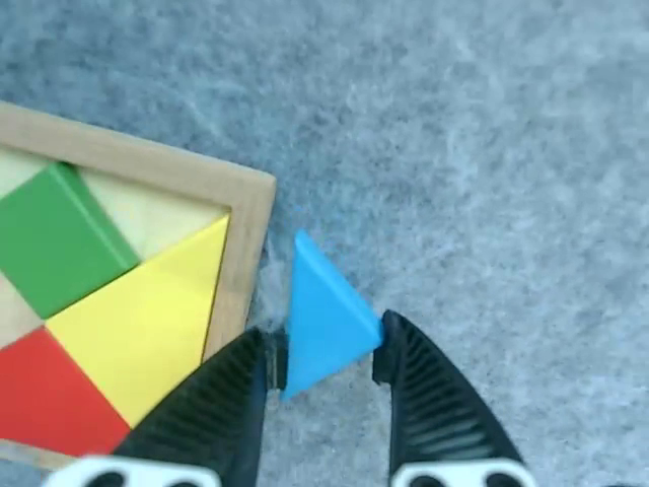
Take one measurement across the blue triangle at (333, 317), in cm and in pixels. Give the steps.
True span: about 2.3 cm
Edges: (290, 314), (379, 321)
Span in pixels = sqrt((379 - 290)^2 + (321 - 314)^2) = 89 px
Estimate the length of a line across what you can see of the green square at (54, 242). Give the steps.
True span: about 3.5 cm
Edges: (17, 188), (89, 292)
Span in pixels = sqrt((89 - 17)^2 + (292 - 188)^2) = 126 px
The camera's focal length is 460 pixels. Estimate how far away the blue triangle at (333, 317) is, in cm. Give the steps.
Distance from the camera = focal length * true span / span in pixels = 460 * 2.3 / 89 = 11.9 cm
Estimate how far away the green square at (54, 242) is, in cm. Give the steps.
Distance from the camera = focal length * true span / span in pixels = 460 * 3.5 / 126 = 12.8 cm
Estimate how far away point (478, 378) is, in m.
0.152
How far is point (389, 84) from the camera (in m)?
0.125
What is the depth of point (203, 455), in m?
0.078
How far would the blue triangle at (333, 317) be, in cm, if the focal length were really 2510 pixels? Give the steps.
Distance from the camera = focal length * true span / span in pixels = 2510 * 2.3 / 89 = 64.9 cm
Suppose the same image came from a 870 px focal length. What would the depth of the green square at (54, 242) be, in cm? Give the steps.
Distance from the camera = focal length * true span / span in pixels = 870 * 3.5 / 126 = 24.2 cm
